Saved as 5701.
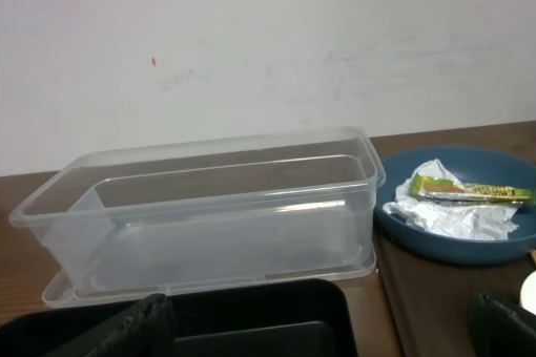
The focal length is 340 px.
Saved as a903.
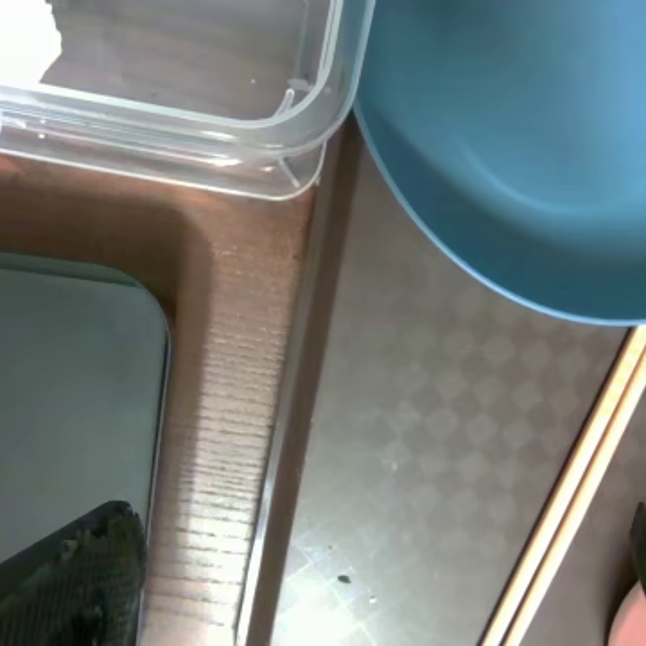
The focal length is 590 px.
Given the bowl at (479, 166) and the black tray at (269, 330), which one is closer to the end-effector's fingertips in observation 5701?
The black tray.

